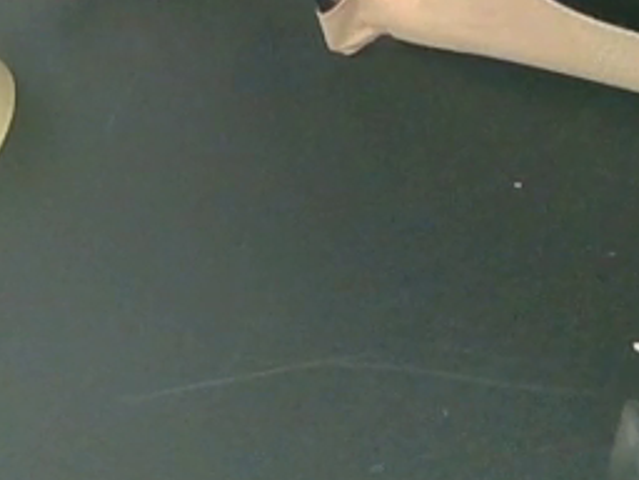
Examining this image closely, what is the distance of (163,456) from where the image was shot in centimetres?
40.3

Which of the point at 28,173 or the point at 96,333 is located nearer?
the point at 96,333

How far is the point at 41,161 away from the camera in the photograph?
0.520m

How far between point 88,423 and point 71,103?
0.629 ft

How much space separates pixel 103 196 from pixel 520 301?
8.67 inches

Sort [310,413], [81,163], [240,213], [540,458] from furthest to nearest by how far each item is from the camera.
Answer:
[81,163]
[240,213]
[310,413]
[540,458]

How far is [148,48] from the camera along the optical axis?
52.5 centimetres

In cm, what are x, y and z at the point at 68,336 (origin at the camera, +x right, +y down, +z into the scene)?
(-11.7, 4.4, 45.4)

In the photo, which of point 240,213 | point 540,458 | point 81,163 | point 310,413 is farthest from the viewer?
point 81,163

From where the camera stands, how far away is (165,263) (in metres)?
0.449

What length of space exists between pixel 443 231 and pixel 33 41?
0.309 meters

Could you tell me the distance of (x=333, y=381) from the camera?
1.269 ft

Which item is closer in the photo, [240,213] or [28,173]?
[240,213]

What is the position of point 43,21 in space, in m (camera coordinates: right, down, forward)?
(-0.170, -0.134, 0.581)

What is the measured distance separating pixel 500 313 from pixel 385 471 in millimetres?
70

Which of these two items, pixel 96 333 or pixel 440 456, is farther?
pixel 96 333

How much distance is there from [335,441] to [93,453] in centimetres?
11.1

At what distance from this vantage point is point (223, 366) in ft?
1.348

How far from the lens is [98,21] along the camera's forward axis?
21.97 inches

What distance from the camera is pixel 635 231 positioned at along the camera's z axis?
0.363 metres

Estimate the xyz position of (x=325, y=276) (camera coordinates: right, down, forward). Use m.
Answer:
(0.002, 0.014, 0.410)

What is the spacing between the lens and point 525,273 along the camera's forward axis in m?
0.373

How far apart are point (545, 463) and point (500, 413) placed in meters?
0.023
